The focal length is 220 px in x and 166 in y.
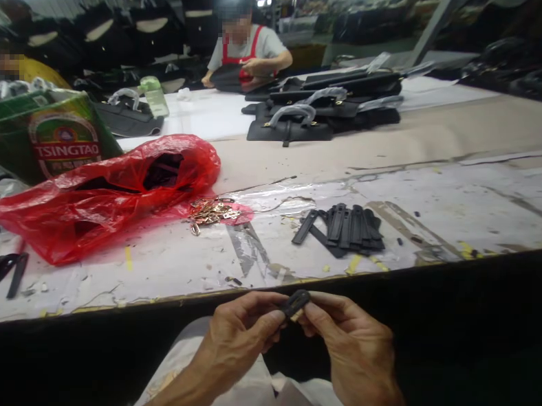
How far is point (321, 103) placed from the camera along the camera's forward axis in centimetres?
84.0

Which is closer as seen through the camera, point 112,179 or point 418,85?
point 112,179

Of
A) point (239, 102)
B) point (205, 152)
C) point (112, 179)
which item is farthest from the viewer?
point (239, 102)

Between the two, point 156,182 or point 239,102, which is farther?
point 239,102

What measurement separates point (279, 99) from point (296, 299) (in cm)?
90.5

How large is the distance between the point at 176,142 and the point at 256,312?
456 mm

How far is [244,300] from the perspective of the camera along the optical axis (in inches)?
9.67

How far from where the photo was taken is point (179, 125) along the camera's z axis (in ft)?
3.041

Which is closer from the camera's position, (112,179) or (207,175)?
(112,179)

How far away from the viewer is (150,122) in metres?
0.943

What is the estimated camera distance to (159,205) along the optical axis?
17.87 inches

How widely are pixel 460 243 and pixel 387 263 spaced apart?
149 millimetres

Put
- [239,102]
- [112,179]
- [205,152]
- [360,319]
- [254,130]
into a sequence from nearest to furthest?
1. [360,319]
2. [112,179]
3. [205,152]
4. [254,130]
5. [239,102]

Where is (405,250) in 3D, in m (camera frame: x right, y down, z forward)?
(0.224, 0.113, 0.452)

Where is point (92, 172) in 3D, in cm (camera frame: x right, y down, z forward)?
(-37.2, -8.9, 38.5)

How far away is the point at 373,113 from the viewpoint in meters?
0.870

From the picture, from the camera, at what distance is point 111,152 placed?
22.69 inches

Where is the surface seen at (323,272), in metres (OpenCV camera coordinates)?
(0.082, 0.157, 0.397)

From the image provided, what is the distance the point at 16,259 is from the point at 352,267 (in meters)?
0.659

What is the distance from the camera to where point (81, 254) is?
360 millimetres

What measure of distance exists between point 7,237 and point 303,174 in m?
0.763

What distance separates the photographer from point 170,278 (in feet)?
1.150

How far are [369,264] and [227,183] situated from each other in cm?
39.0
